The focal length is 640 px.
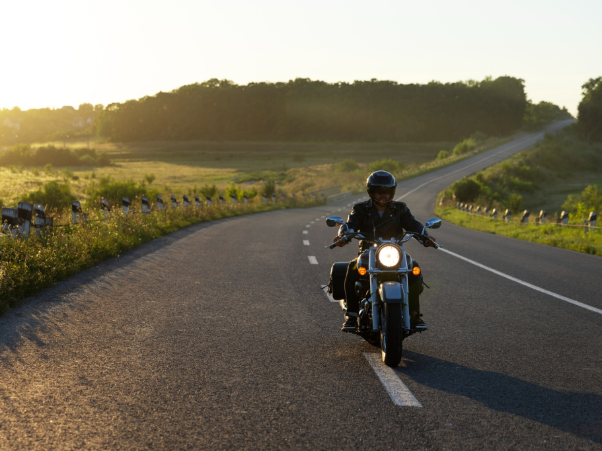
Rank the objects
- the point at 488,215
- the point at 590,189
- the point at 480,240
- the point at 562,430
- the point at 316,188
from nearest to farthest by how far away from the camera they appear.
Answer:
the point at 562,430 < the point at 480,240 < the point at 488,215 < the point at 590,189 < the point at 316,188

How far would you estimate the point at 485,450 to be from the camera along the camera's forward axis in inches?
145

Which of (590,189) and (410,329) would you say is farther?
(590,189)

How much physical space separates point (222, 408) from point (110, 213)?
570 inches

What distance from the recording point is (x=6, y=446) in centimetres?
357

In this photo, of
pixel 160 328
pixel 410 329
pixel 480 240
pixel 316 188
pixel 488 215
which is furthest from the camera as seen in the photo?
pixel 316 188

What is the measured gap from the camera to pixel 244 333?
6502 millimetres

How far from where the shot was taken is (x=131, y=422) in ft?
13.1

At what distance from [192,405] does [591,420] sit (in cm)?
265

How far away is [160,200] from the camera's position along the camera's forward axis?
84.6 feet

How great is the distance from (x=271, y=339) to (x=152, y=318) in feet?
5.34

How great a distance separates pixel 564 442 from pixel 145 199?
784 inches

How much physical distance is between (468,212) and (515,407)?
39.1m

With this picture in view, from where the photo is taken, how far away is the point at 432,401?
14.8 ft

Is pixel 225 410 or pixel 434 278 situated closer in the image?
pixel 225 410

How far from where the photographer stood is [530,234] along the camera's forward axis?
23193mm

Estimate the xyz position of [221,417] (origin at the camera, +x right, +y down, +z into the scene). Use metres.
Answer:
(-0.51, 1.24, 4.10)

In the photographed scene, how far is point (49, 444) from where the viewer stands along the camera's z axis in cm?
363

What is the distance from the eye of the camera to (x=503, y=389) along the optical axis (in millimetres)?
4859

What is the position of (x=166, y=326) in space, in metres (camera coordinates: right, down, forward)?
(-1.43, 1.08, 6.76)

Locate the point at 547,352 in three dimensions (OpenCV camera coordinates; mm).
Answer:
(2315, 1198, 6004)

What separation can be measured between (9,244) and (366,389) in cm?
736

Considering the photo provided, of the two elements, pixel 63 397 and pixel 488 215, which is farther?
pixel 488 215
